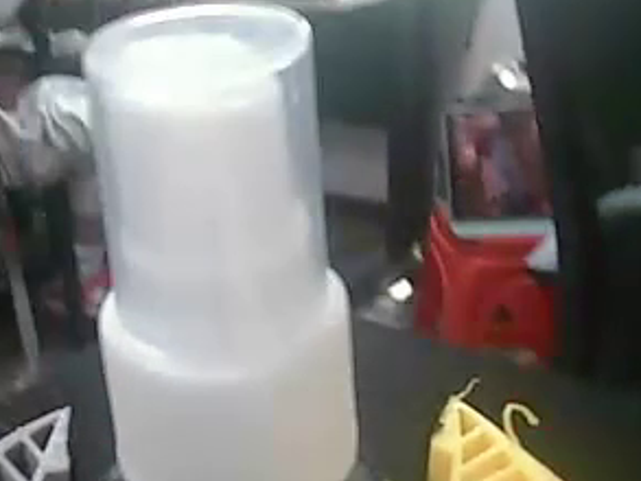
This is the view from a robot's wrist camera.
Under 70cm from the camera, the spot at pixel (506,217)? nope
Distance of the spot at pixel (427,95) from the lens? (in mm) Roughly 2455mm from the viewpoint.
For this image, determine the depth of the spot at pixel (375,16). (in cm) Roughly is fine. It's about 238cm away.
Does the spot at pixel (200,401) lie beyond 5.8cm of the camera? yep
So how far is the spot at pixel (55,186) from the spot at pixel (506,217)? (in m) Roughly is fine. Just about 0.94m.
